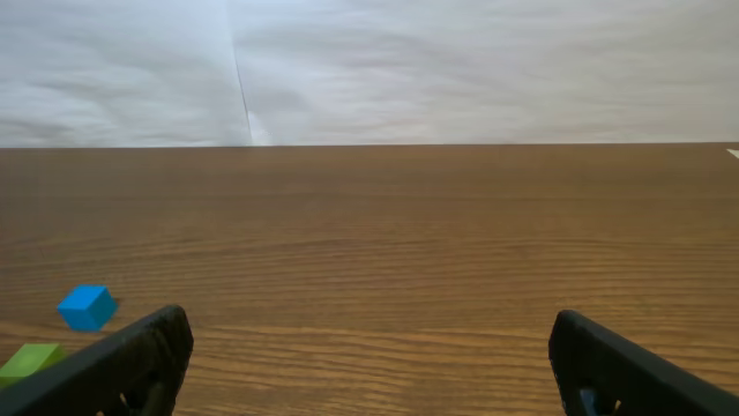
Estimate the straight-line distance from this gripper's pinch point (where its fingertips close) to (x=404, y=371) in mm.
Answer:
201

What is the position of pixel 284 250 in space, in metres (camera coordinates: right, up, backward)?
(-0.089, -0.041, -0.406)

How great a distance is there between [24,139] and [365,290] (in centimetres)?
71.3

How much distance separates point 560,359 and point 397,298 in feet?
0.83

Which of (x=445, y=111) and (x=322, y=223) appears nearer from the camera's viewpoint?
(x=322, y=223)

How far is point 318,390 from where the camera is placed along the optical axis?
267 mm

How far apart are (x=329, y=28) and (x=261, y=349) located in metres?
0.45

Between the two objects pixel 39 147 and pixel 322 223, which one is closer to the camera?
pixel 322 223

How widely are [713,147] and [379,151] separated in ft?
1.71

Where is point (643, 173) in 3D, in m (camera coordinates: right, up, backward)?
(0.384, 0.053, -0.522)

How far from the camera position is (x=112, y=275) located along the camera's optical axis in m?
0.38

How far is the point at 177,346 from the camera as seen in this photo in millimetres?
93

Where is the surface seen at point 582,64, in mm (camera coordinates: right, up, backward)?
(314, 216, -549)

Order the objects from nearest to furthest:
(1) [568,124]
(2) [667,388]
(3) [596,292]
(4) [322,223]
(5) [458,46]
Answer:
(2) [667,388] < (3) [596,292] < (4) [322,223] < (5) [458,46] < (1) [568,124]

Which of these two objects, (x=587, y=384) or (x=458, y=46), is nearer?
(x=587, y=384)

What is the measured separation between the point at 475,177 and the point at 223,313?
0.37 m

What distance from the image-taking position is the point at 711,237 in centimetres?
40.0

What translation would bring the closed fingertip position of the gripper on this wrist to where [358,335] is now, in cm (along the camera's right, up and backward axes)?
(-0.8, -7.0, -20.9)

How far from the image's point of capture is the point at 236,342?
0.30 metres

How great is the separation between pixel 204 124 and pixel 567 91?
22.93 inches

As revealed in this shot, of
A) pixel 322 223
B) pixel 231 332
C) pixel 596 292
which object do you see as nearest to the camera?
pixel 231 332

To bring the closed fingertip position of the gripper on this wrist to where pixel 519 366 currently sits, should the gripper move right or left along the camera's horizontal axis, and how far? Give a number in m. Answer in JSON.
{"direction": "right", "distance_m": 0.112}

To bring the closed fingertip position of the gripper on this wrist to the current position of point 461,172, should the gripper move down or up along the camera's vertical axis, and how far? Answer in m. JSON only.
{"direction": "up", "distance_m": 0.087}

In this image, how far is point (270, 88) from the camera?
0.60 meters

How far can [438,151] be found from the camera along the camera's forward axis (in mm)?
607

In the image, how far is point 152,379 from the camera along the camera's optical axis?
85 mm

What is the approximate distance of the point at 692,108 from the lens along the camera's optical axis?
57.6 cm
